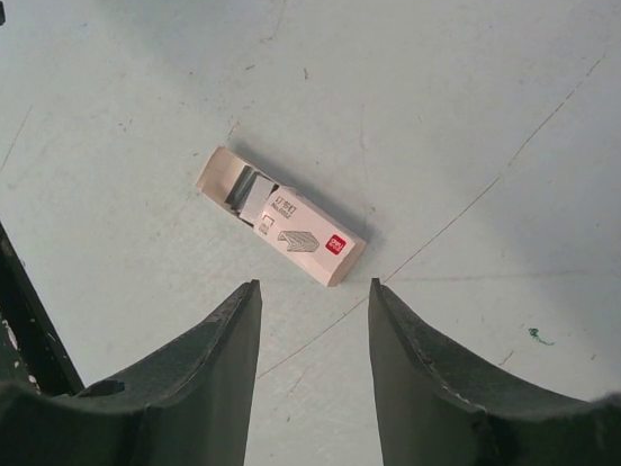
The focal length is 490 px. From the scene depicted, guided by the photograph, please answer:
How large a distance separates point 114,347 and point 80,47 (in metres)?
0.212

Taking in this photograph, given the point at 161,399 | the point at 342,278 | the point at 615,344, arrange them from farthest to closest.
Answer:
the point at 342,278, the point at 615,344, the point at 161,399

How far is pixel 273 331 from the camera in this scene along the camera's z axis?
279 mm

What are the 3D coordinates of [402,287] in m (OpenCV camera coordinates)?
(0.048, 0.029, 0.254)

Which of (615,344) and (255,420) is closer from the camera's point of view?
(615,344)

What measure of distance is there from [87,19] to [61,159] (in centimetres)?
10.1

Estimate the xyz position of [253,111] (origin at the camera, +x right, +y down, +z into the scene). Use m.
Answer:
(-0.034, -0.073, 0.293)

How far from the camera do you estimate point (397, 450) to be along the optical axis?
93mm

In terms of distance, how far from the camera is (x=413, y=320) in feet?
0.360

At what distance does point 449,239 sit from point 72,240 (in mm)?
253

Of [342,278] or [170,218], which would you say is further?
[170,218]

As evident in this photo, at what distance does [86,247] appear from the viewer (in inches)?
13.09

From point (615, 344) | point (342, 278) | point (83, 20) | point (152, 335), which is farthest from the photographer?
point (83, 20)

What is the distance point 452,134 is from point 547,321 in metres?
0.103

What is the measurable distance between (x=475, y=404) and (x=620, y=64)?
228mm

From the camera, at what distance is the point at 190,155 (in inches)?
12.09

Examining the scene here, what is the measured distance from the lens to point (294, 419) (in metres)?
0.270

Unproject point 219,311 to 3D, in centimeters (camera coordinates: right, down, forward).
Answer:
(-2.1, 1.9, 11.5)

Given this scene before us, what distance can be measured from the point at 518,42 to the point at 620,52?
4.6cm

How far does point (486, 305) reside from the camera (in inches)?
9.39

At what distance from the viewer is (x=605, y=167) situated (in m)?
0.224

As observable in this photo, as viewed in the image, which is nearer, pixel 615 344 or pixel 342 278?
pixel 615 344

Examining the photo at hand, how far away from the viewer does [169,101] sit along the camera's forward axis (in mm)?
316
